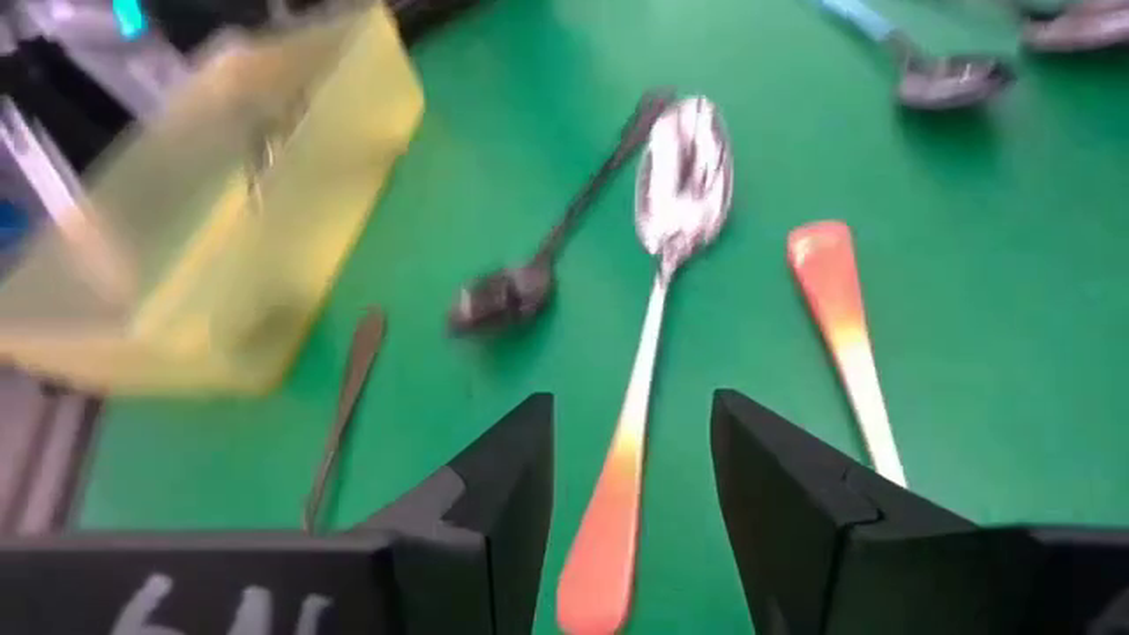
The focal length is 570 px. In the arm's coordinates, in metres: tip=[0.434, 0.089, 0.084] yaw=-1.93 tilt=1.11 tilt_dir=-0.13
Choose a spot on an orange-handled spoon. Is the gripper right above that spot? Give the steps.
Orange-handled spoon: pixel (639, 360)
Spot straight below the gripper: (720, 546)
Error right in the image ~ -0.017 m
Error up in the image ~ 0.065 m
Image right, in the arm's axes = (cos(yaw), sin(yaw)) = (cos(-1.93), sin(-1.93)) = (-0.352, -0.936)
Image up, in the arm's axes = (-sin(yaw), cos(yaw)) = (0.936, -0.352)
Move = error right * image right + error up * image up = -0.017 * (-0.352, -0.936) + 0.065 * (0.936, -0.352) = (0.067, -0.007) m
New position = tip + move = (0.434, 0.089) + (0.067, -0.007) = (0.501, 0.082) m
Distance to move = sqrt(0.067**2 + (-0.007)**2) = 0.067 m
Lined up (within 0.02 m)? 0.067 >= 0.02, so no
